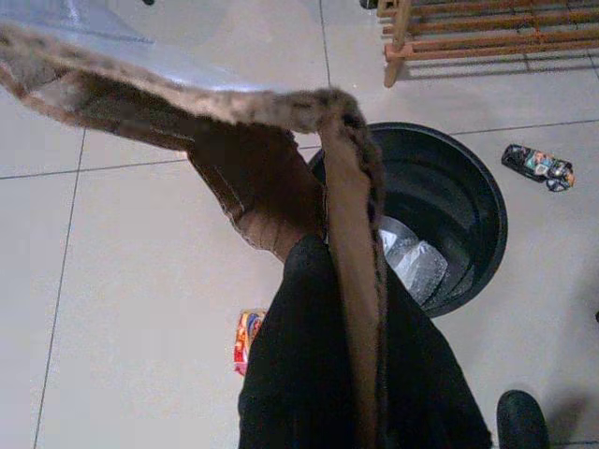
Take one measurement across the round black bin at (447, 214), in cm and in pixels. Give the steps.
Physical size ≈ 21.9 cm
Opposite edges: (412, 124), (478, 293)
Size in pixels = sqrt((478 - 412)^2 + (293 - 124)^2) = 181 px
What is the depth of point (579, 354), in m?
0.598
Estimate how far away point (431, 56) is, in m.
0.750
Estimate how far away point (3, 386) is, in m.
0.666
